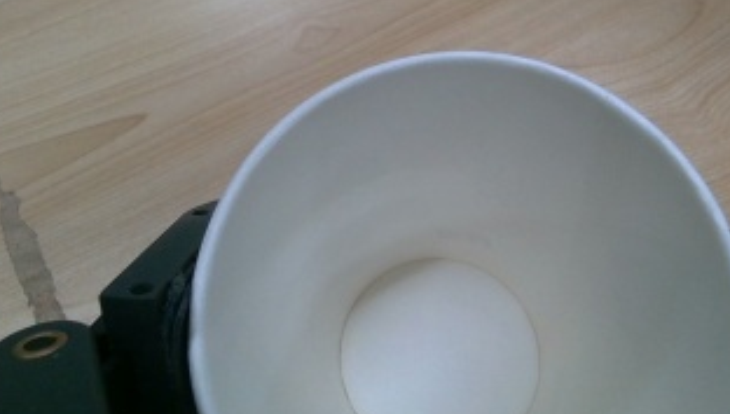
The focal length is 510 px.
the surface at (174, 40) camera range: 205 mm
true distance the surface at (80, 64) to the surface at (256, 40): 66 mm
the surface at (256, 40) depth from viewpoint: 208 mm
